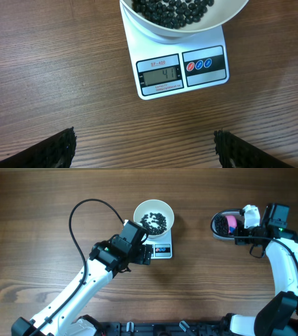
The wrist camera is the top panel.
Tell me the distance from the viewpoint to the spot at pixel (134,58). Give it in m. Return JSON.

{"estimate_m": 0.231}

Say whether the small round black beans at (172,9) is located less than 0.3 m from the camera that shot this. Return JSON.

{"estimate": true}

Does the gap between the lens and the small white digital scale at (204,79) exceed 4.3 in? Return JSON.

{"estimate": true}

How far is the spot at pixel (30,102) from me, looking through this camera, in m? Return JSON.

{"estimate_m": 0.242}

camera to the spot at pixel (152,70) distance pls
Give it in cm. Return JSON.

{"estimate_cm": 23.4}

